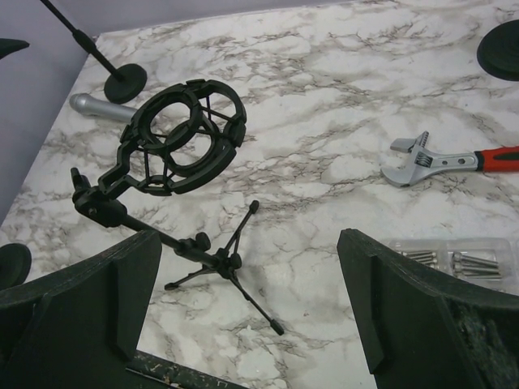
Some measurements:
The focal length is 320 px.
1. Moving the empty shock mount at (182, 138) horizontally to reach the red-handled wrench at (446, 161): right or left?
right
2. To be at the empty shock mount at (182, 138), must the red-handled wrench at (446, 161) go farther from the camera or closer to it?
closer
